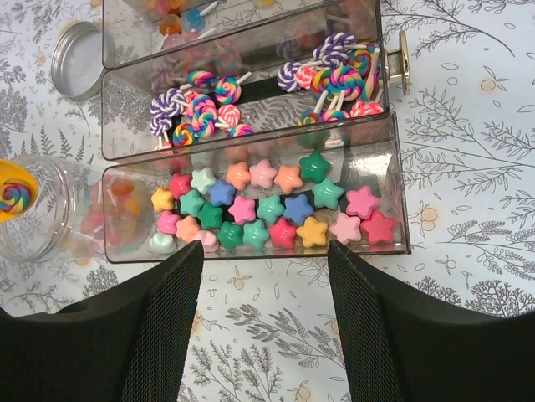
**how far is the round metal jar lid in front of gripper along the direction its pointing**
Roughly 28.0 cm ahead of the tips.

**Quick sanity check: is the lollipop @ (227, 88) closer than 30 cm to the end effector tips?**
yes

**Give the lateral move that would center the gripper on the round metal jar lid.**
22.2 cm left to line up with the round metal jar lid.

